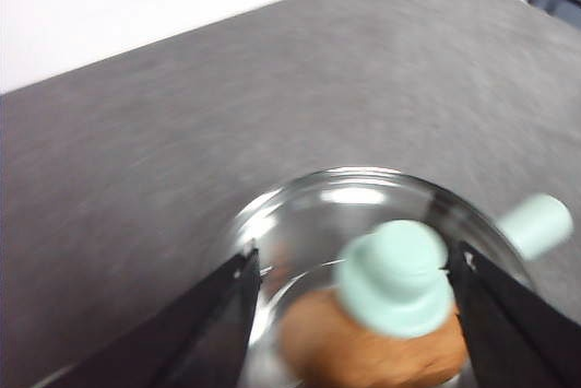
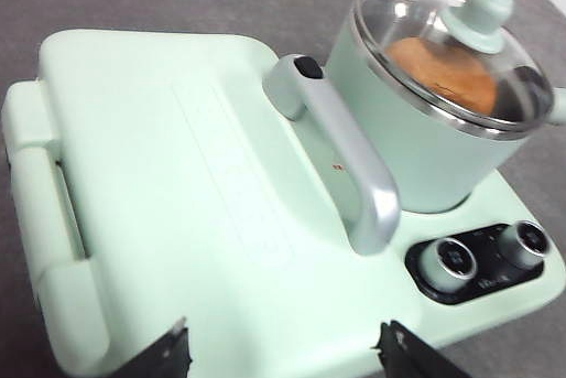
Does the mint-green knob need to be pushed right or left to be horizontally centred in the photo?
Left.
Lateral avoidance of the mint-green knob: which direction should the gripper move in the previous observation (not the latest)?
Left.
